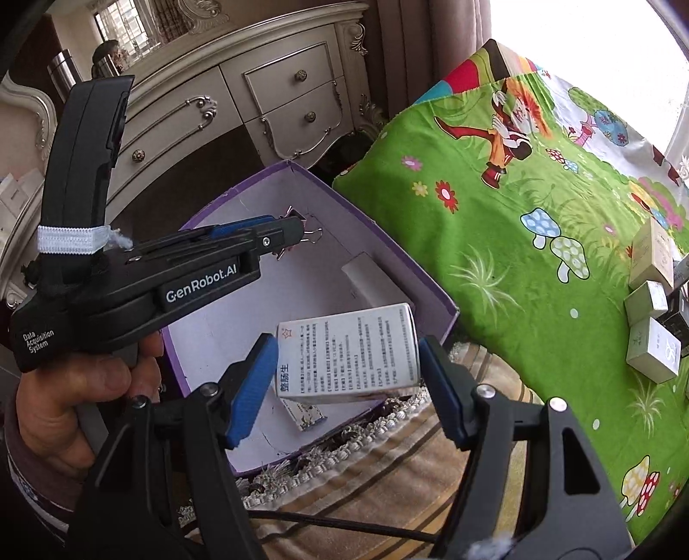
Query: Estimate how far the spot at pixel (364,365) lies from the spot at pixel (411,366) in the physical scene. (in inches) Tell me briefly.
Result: Around 0.8 in, point to point.
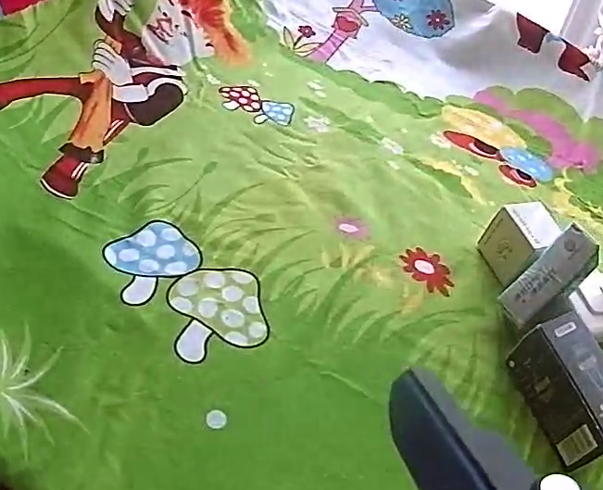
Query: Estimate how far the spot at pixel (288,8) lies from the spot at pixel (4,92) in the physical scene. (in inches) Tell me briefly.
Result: Around 12.5 in, point to point.
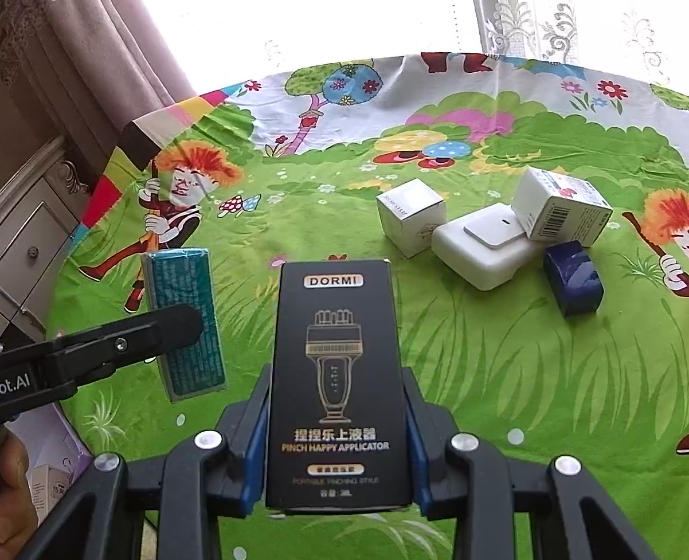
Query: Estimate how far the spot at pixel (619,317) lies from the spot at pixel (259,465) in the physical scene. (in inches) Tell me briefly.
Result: Around 9.5 in, point to point.
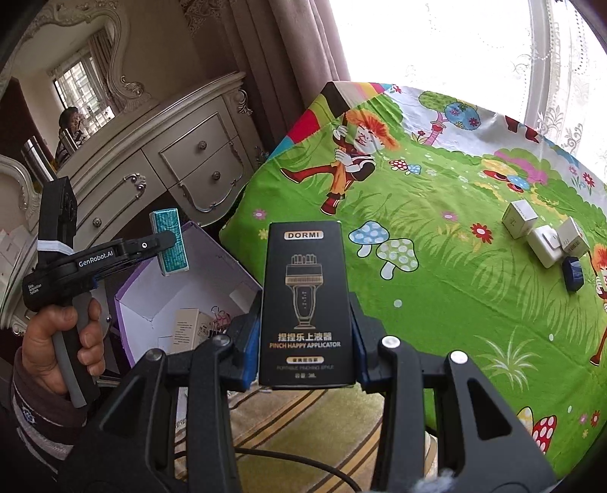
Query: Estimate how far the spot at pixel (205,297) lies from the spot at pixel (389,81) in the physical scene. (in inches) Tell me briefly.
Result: Around 30.3 in, point to point.
